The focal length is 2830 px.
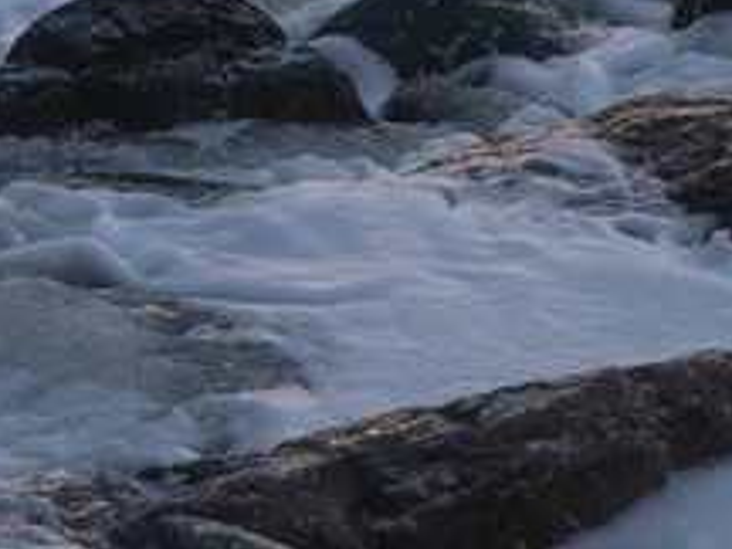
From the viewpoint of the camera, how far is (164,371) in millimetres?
4918

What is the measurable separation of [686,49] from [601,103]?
1.17 feet

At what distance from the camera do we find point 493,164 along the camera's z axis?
5.87 metres

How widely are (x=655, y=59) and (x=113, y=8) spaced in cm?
133

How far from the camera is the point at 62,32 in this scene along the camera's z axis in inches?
248

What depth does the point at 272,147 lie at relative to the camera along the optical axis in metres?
6.11

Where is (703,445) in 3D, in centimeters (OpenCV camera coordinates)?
(52, 26, 434)

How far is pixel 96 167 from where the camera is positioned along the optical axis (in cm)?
597

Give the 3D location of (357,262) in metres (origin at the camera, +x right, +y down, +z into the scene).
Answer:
(-0.02, -0.02, 5.43)

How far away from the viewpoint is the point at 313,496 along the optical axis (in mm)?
4093

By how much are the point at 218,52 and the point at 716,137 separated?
1.17 meters

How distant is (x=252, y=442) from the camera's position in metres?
4.66

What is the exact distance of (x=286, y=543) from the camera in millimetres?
4005

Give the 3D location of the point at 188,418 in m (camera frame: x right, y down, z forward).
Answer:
(-0.30, 0.24, 4.74)

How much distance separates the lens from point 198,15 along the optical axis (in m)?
6.35
